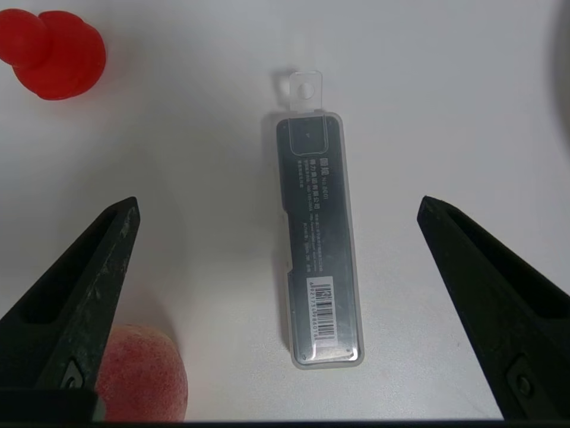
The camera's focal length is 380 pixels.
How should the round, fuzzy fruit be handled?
Grip it gently, since soft fruit can bruise easily.
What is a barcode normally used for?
It is scanned to identify a product, for example at a checkout.
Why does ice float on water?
Ice is less dense than liquid water because water expands as it freezes.
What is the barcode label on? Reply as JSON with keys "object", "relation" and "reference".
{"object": "barcode label", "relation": "on", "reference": "long plastic case"}
Where along the depth axis is the case seen at (319, 238), counting from the camera (cm)? Just the number.
19.9
From the case seen at (319, 238), how far is the red toy seen at (46, 53) (cm)? Just the number.
16.6
How far away from the viewer does the red toy seen at (46, 53) sit (cm)? Just the number.
17.8
Tell me how far into the scene point (252, 124) sits, measured from the camera. Answer in cm. Just the number.
21.6
